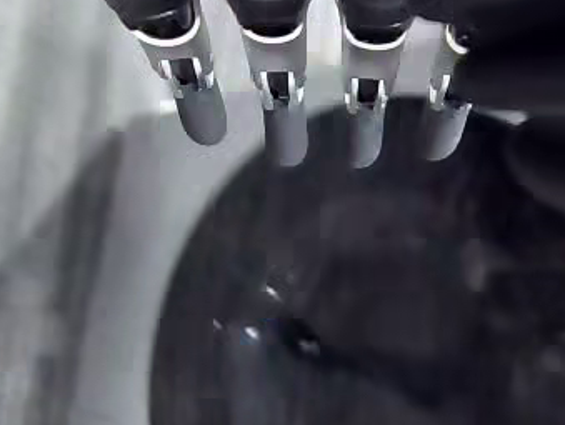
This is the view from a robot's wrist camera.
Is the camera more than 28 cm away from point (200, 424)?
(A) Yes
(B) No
A
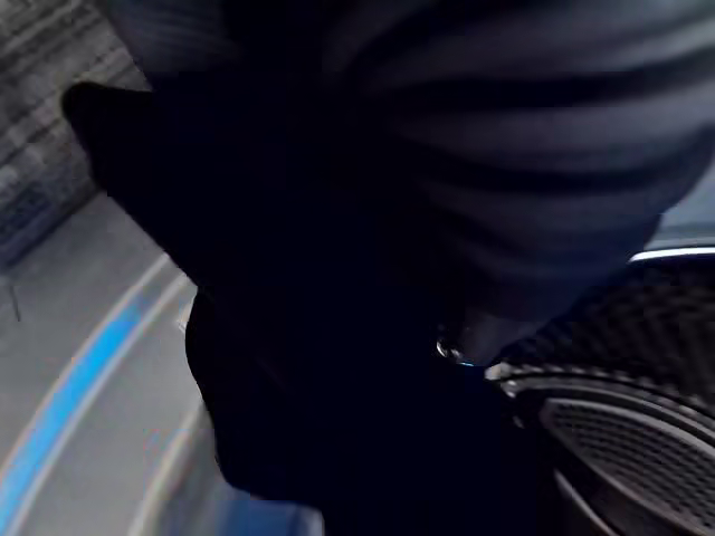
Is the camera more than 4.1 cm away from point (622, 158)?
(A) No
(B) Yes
B
